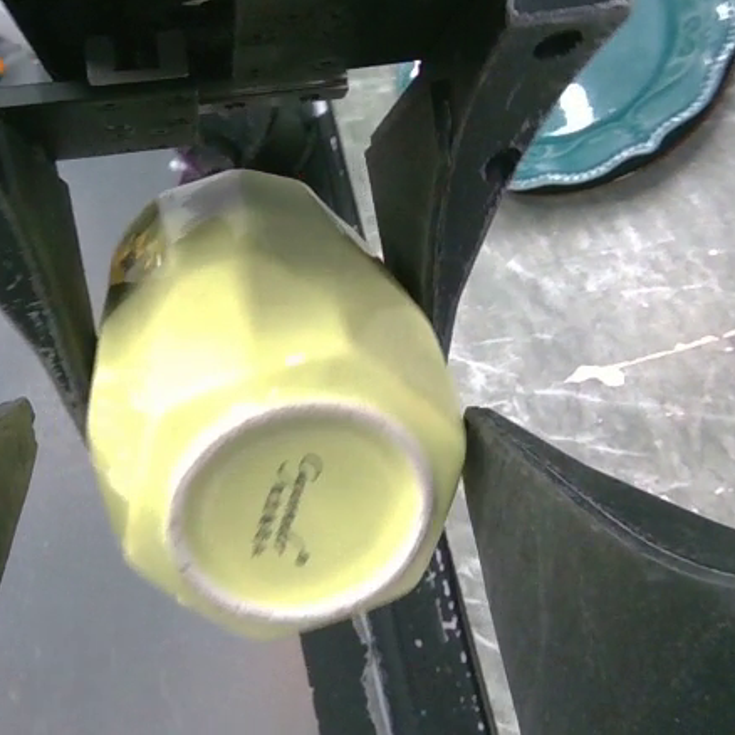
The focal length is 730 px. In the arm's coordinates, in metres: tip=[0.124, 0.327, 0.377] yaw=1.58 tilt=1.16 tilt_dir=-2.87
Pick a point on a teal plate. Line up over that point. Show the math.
Teal plate: at (646, 84)
Where the gripper would land: (243, 420)
Error right in the picture: about 0.074 m
Error up in the picture: about 0.225 m
Picture right, in the arm's axes = (cos(yaw), sin(yaw)) = (cos(1.58), sin(1.58)) = (-0.009, 1.000)
Picture up, in the arm's axes = (-sin(yaw), cos(yaw)) = (-1.000, -0.009)
Move = error right * picture right + error up * picture up = 0.074 * (-0.009, 1.000) + 0.225 * (-1.000, -0.009) = (-0.226, 0.072) m
New position = tip + move = (0.124, 0.327) + (-0.226, 0.072) = (-0.102, 0.399) m
Distance to move = sqrt((-0.226)^2 + 0.072^2) = 0.237 m
Lined up before the move (within 0.02 m)? 0.237 >= 0.02, so no
